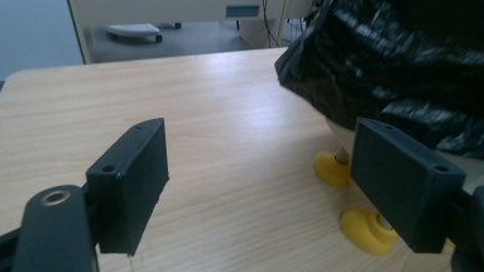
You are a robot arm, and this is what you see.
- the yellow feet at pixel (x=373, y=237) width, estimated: 2.9 cm
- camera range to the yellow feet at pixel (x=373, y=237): 24.3 cm
